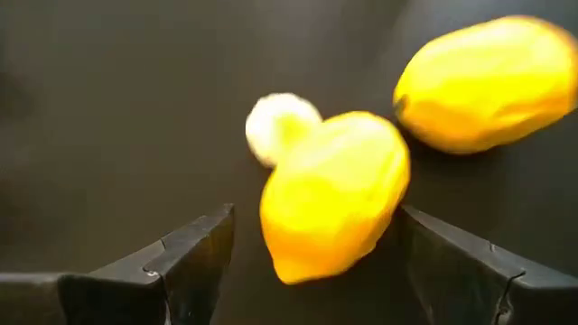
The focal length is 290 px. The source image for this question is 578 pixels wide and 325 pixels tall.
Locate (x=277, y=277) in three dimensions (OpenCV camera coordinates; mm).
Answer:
(-6, 49, 128)

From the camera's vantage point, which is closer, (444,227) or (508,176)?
(444,227)

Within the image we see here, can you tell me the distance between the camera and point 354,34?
6.46 inches

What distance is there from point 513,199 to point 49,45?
0.27m

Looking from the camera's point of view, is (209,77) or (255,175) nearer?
(255,175)

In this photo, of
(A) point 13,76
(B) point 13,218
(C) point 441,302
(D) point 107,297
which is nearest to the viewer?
(D) point 107,297

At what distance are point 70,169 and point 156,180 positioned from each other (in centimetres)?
4.9

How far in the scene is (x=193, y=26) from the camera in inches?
6.94

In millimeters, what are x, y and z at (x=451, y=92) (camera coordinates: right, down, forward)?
(59, -27, 108)

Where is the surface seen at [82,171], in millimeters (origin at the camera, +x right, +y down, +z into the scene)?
(-110, 3, 152)

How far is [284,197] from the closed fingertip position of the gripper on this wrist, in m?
0.02

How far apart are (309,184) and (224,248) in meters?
0.03

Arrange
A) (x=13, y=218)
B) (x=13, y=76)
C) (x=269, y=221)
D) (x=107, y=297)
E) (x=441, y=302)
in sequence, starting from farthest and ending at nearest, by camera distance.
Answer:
(x=13, y=76), (x=13, y=218), (x=269, y=221), (x=441, y=302), (x=107, y=297)

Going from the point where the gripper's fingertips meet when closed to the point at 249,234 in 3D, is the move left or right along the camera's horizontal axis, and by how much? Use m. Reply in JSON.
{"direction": "left", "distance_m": 0.029}

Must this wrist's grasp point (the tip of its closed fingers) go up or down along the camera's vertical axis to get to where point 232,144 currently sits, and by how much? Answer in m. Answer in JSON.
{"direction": "up", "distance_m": 0.030}

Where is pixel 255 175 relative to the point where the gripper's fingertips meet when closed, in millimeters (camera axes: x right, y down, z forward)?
(-28, -14, 34)

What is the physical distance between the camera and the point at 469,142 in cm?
11.4

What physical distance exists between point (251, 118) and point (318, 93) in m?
0.04

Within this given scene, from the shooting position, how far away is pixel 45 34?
185 mm

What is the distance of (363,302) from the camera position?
0.12 metres

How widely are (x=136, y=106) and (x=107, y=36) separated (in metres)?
0.06

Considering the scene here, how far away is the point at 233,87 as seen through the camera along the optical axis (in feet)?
0.53

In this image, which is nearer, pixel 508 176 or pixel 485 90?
pixel 485 90

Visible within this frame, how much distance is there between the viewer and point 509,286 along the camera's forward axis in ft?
0.19

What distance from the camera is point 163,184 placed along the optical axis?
0.15m

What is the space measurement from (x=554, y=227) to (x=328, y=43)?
0.453 ft

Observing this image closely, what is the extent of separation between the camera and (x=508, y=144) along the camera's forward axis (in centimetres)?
13.7
